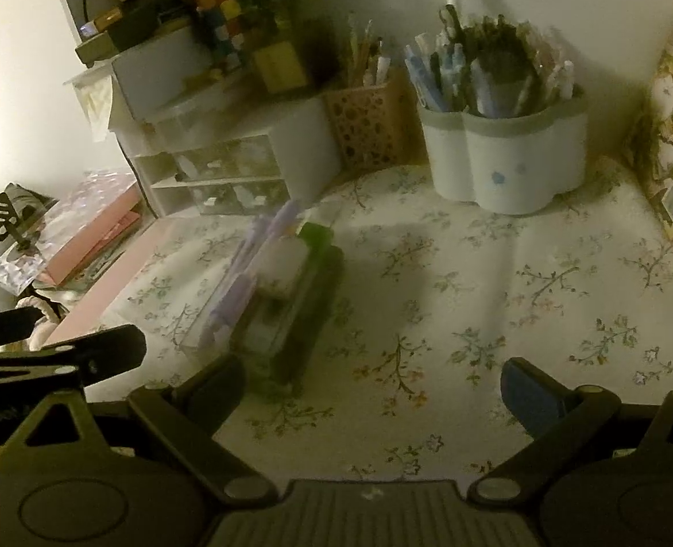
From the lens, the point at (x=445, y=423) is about 8 in away.
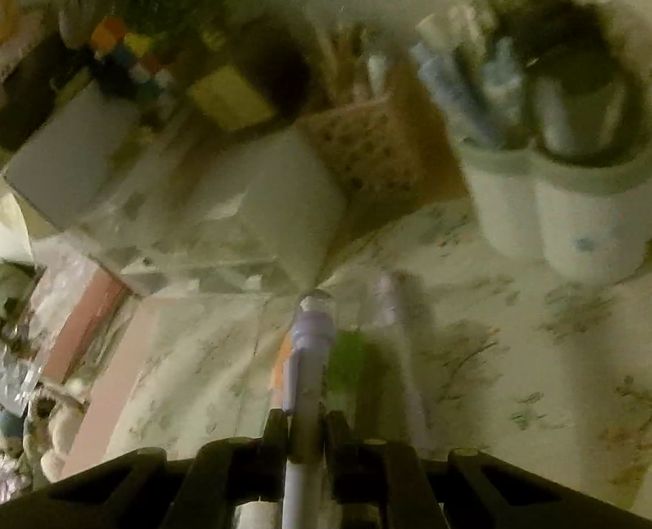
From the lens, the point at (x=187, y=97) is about 12 in away.
